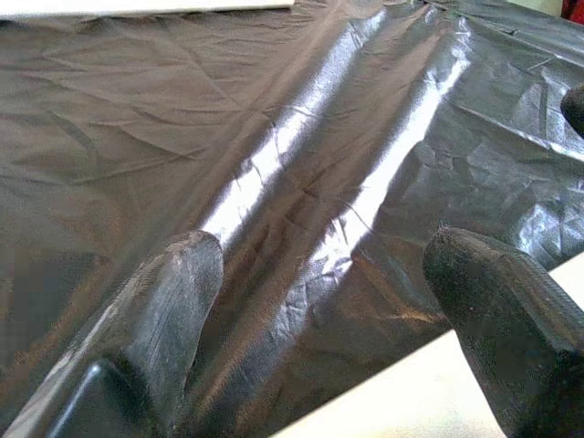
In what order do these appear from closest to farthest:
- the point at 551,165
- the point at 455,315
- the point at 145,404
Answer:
the point at 145,404 < the point at 455,315 < the point at 551,165

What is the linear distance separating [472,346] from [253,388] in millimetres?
89

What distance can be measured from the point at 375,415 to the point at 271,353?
4.6cm

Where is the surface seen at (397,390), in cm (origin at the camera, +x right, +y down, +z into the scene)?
(3.9, 6.7, 14.3)

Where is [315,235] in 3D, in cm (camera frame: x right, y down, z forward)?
(0.8, 0.9, 17.2)

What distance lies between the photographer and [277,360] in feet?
0.487

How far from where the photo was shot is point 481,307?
3.11 inches

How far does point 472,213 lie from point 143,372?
0.176 meters

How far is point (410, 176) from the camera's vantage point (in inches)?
7.86

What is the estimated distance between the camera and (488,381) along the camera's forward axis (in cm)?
7.7

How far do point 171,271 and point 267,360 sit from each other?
0.290ft

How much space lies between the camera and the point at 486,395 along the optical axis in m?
0.077

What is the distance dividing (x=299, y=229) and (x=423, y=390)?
85mm

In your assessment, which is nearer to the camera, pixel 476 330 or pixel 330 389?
pixel 476 330

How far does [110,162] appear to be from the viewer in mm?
189

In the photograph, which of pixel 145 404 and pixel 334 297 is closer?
pixel 145 404

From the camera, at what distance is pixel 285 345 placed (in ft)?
0.500

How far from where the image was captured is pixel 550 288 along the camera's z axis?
6.7 cm

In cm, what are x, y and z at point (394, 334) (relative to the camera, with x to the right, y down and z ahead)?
(4.2, 5.1, 16.0)

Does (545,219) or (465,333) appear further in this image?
(545,219)

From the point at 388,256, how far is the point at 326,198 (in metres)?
0.041

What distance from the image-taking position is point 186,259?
80 millimetres

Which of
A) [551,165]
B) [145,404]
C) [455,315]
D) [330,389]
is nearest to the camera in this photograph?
[145,404]
